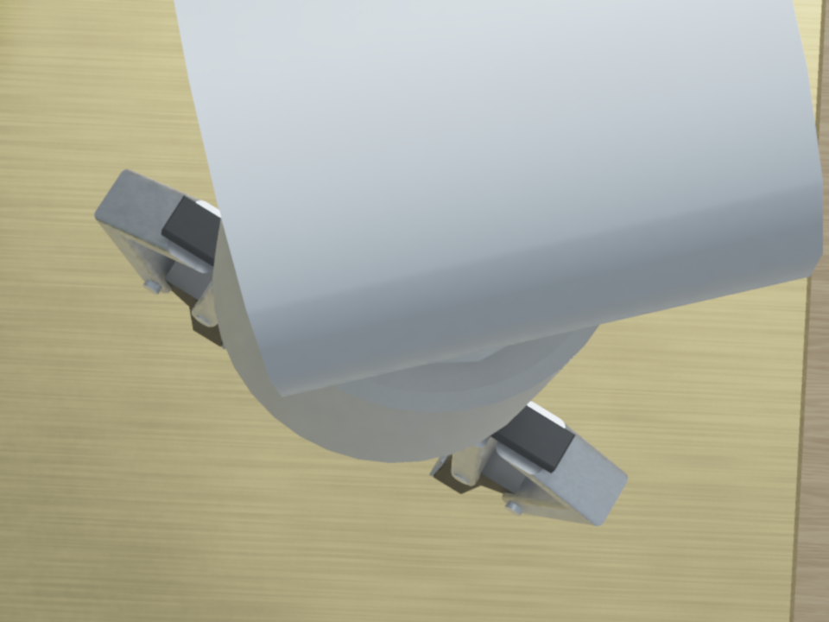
Which one is closer up, the spot at <82, 396> or the spot at <731, 156>?
Answer:
the spot at <731, 156>
Who is nearer to the camera, the spot at <756, 503> or the spot at <688, 268>?
Answer:
the spot at <688, 268>
Estimate depth: the spot at <798, 222>.
Answer:
33.8 centimeters
